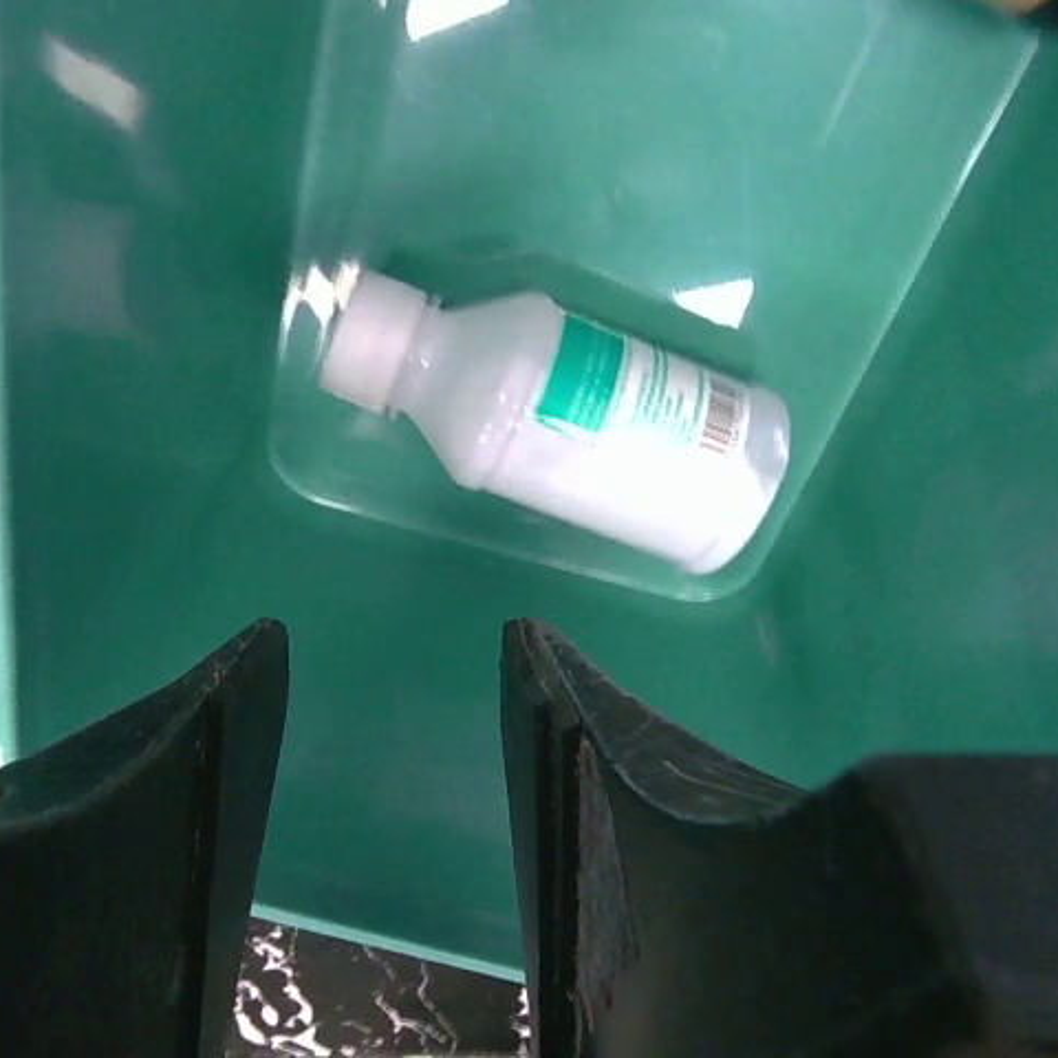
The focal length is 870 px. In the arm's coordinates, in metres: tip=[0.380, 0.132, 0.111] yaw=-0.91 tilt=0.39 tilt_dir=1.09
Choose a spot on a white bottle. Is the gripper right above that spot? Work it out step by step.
White bottle: pixel (554, 413)
Going straight down, the gripper lands at: (443, 477)
Error right in the picture: about 0.024 m
Error up in the picture: about 0.016 m
Picture right, in the arm's axes = (cos(yaw), sin(yaw)) = (cos(-0.91), sin(-0.91)) = (0.614, -0.790)
Picture up, in the arm's axes = (-sin(yaw), cos(yaw)) = (0.790, 0.614)
Move = error right * picture right + error up * picture up = 0.024 * (0.614, -0.790) + 0.016 * (0.790, 0.614) = (0.027, -0.009) m
Target = tip + move = (0.380, 0.132) + (0.027, -0.009) = (0.407, 0.123) m
Distance to move = sqrt(0.027^2 + (-0.009)^2) = 0.028 m
Lined up (within 0.02 m)? 0.028 >= 0.02, so no
